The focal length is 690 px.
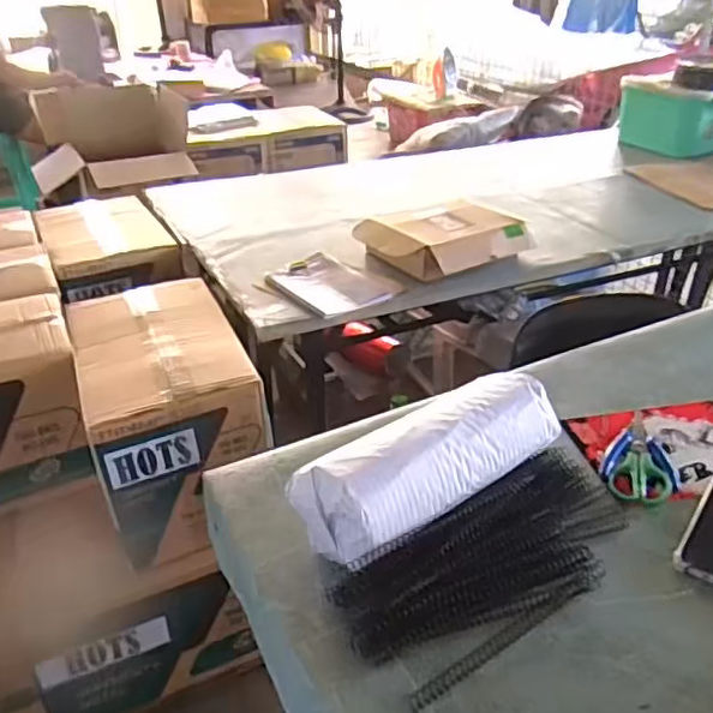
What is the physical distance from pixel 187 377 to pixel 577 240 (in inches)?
38.13

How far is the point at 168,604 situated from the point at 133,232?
949 mm

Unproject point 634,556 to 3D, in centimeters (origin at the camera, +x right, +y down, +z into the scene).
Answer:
(24.3, 17.5, 60.3)

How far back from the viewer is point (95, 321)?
4.281 ft

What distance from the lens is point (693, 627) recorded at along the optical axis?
21.48 inches

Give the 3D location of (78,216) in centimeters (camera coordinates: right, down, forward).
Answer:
(-73.8, -37.1, 182.7)

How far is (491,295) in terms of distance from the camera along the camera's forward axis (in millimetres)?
1571

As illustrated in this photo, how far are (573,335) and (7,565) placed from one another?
108.3cm

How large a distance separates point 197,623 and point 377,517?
0.831 metres

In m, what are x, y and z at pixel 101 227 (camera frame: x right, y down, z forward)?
(-0.650, -0.329, 1.753)

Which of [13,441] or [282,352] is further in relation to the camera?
[282,352]

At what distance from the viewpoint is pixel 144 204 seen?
188.0 centimetres

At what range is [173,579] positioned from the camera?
1138 mm

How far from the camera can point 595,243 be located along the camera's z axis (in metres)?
1.582

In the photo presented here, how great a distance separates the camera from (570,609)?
557mm

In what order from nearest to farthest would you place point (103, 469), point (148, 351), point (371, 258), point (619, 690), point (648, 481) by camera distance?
point (619, 690)
point (648, 481)
point (103, 469)
point (148, 351)
point (371, 258)

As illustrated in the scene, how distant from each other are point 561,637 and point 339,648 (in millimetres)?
173

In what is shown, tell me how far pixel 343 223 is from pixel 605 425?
42.26 inches

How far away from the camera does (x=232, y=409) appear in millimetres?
1091

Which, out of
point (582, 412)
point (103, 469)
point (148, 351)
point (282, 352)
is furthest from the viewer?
point (282, 352)

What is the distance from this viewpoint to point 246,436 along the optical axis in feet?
3.715

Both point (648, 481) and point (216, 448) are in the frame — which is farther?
point (216, 448)

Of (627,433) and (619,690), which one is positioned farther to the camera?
(627,433)
